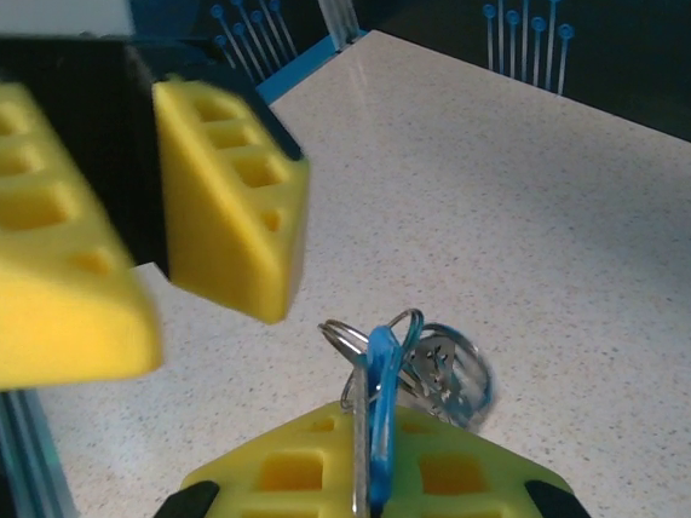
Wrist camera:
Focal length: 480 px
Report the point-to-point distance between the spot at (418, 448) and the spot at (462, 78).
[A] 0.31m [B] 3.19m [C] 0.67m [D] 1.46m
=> C
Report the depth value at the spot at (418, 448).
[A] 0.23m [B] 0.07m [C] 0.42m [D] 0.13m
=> B
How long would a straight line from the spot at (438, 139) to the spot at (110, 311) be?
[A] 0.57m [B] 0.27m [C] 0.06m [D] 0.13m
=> A
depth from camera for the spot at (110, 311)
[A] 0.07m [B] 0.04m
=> A
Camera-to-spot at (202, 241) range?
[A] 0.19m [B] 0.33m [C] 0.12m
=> C
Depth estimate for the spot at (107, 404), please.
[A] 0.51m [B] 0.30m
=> A
